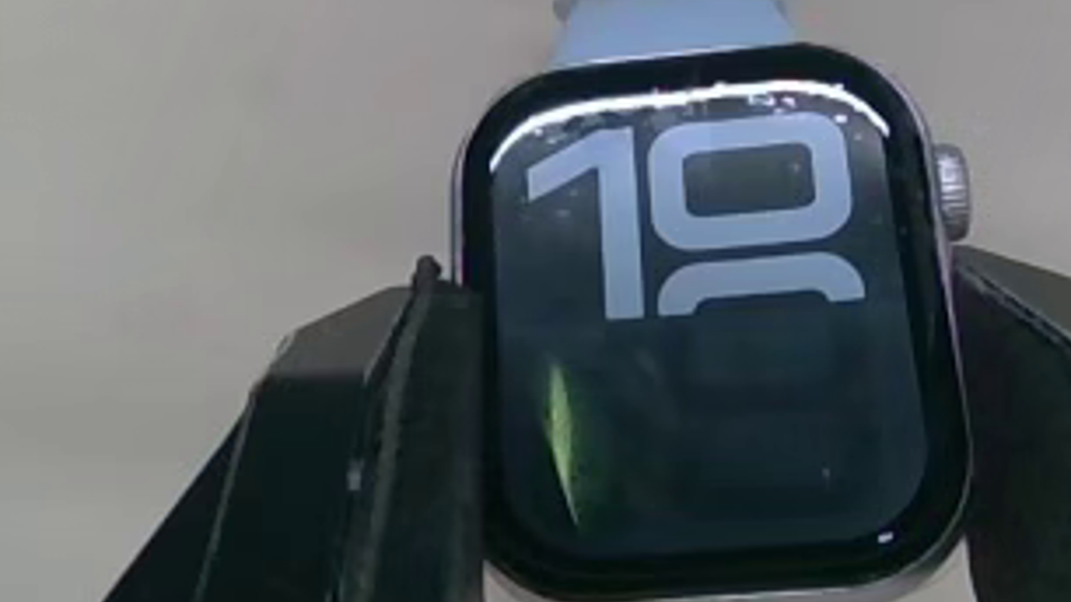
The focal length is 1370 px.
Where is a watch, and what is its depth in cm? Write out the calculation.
Position in the image: (708, 218)
Endpoints: (474, 290), (946, 290)
Size in the image = 946 − 474 = 472 px
Real size ≈ 3.2 cm
Depth = focal length × real size / size in the image = 1370 × 3.2 / 472 = 9.3 cm
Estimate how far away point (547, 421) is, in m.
0.09
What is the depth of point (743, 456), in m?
0.09
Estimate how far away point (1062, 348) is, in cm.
7.8
